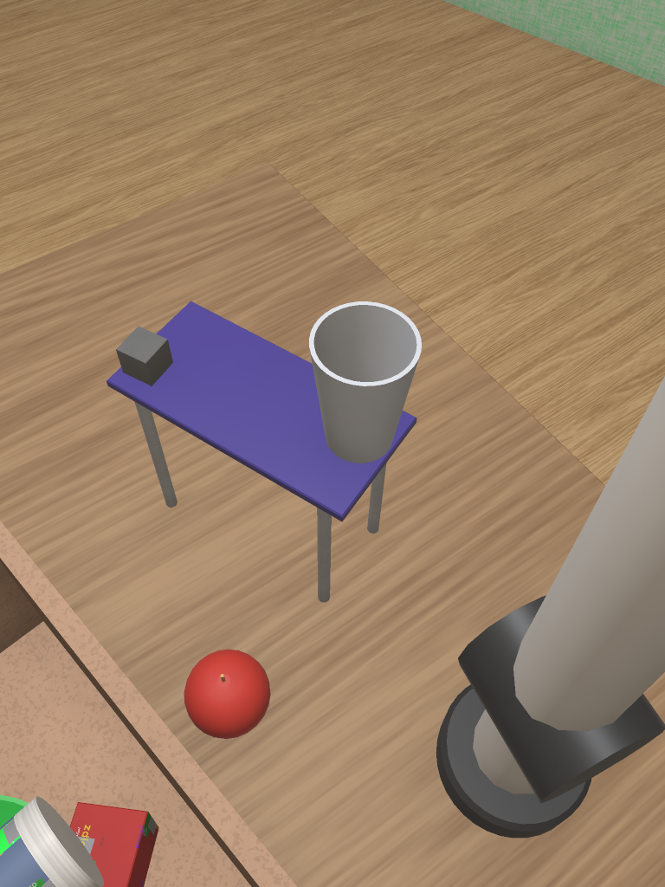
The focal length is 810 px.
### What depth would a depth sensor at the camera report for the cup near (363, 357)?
54.2 cm

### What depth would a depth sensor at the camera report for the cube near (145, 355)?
57.6 cm

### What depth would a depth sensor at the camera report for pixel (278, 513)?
73.0 cm

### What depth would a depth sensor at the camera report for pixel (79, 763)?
60.3 cm

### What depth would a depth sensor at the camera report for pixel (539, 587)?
69.1 cm

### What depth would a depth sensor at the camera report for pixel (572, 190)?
228.7 cm

